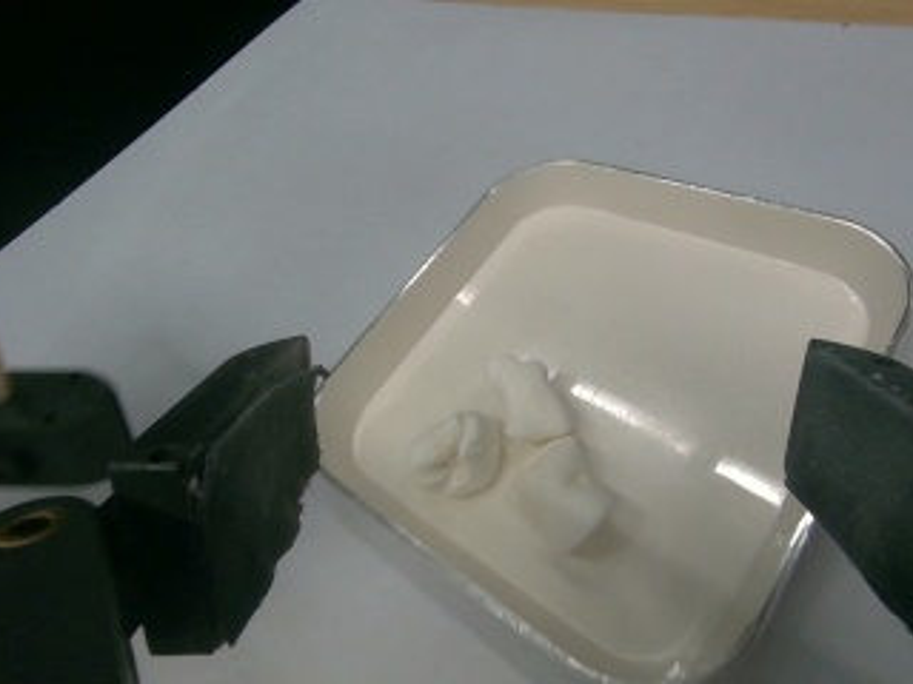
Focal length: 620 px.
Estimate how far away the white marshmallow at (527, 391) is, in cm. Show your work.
Actual size ≈ 2.5 cm
Endpoints: (518, 361), (542, 440)
Size in the image = √((542 - 518)² + (440 - 361)²) = 83 px
Distance from the camera = focal length × actual size / size in the image = 620 × 2.5 / 83 = 18.7 cm
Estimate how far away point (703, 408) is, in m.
0.18
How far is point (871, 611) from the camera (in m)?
0.14
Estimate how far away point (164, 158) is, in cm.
40.5
